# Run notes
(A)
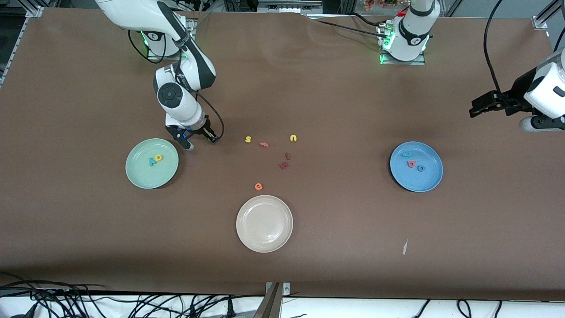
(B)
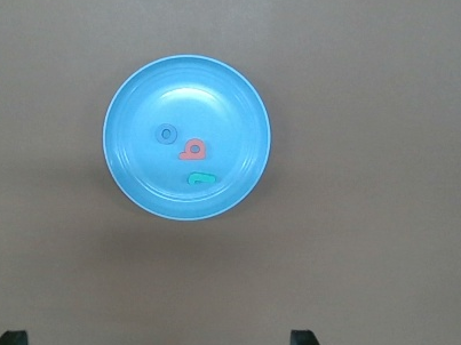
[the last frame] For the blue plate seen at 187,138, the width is 200 millimetres.
